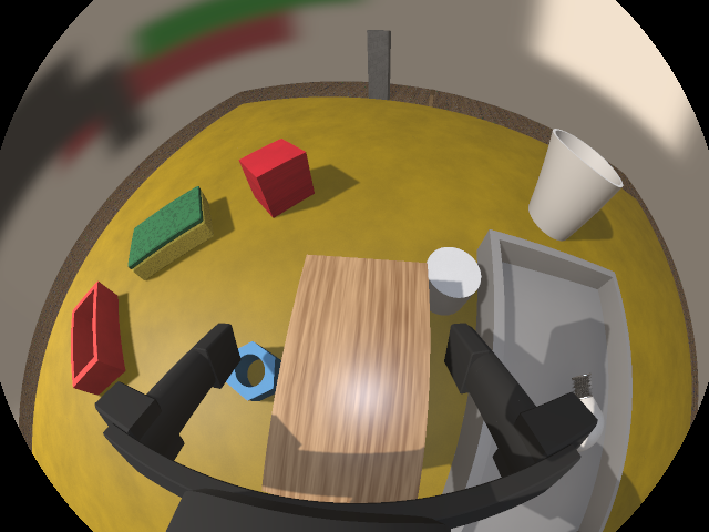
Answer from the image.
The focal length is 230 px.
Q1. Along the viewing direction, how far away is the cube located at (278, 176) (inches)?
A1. 7.1 in.

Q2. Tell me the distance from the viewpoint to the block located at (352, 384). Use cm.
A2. 7.8 cm.

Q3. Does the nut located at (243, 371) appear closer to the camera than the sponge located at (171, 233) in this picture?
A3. Yes.

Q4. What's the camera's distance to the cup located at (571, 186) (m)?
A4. 0.130 m.

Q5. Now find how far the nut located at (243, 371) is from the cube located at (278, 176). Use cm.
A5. 15.3 cm.

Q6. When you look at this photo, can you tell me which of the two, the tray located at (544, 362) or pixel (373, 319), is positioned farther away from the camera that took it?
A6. The tray located at (544, 362).

